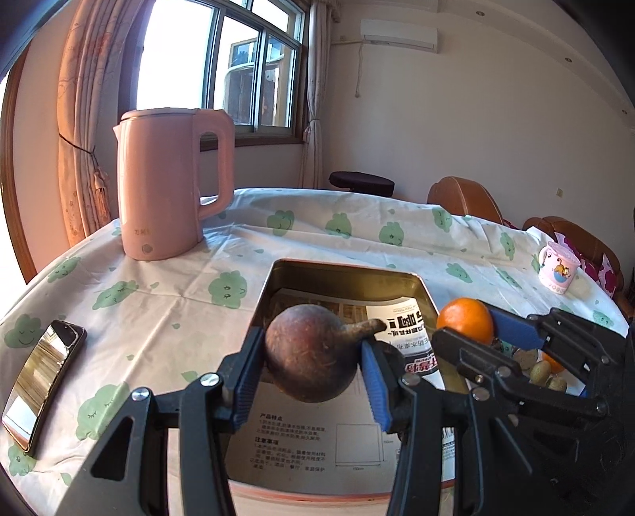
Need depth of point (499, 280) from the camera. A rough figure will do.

33cm

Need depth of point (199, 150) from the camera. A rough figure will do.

29cm

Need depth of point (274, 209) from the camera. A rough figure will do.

40cm

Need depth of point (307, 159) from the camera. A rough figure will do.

216cm

